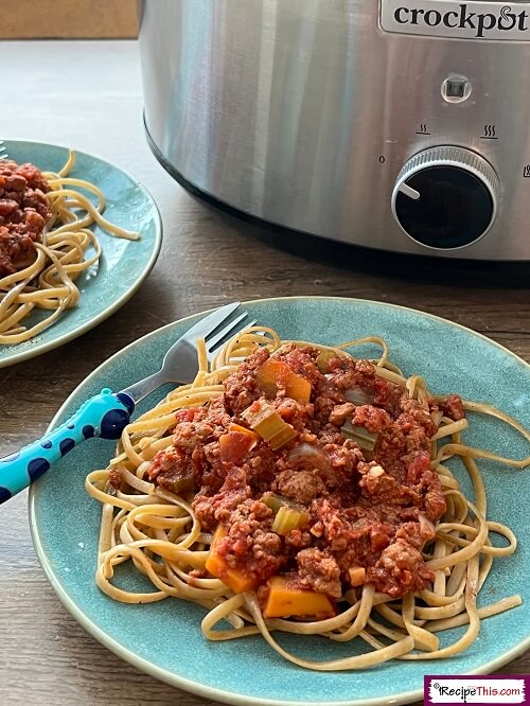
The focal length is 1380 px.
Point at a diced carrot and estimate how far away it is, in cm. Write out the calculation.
Position in the image: (295, 600)
Edge pixels: (267, 595), (334, 609)
Span in the image = sqrt((334 - 267)^2 + (609 - 595)^2) = 68 px
Actual span: about 2.7 cm
Distance = focal length * actual span / span in the image = 1380 * 2.7 / 68 = 54.8 cm
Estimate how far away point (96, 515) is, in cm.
58.2
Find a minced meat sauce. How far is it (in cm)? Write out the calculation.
Position in the image: (316, 476)
Edge pixels: (174, 438), (441, 512)
Span in the image = sqrt((441 - 174)^2 + (512 - 438)^2) = 277 px
Actual span: about 11.6 cm
Distance = focal length * actual span / span in the image = 1380 * 11.6 / 277 = 57.8 cm
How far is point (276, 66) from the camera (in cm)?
66.1
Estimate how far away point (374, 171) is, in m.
0.67
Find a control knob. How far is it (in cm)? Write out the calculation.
Position in the image: (445, 197)
Edge pixels: (393, 214), (498, 180)
Span in the image = sqrt((498 - 393)^2 + (214 - 180)^2) = 110 px
Actual span: about 5.3 cm
Distance = focal length * actual span / span in the image = 1380 * 5.3 / 110 = 66.5 cm
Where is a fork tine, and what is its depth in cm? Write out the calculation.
Position in the image: (210, 322)
Edge pixels: (183, 339), (240, 301)
Span in the image = sqrt((240 - 183)^2 + (339 - 301)^2) = 69 px
Actual span: about 3.3 cm
Distance = focal length * actual span / span in the image = 1380 * 3.3 / 69 = 66.0 cm
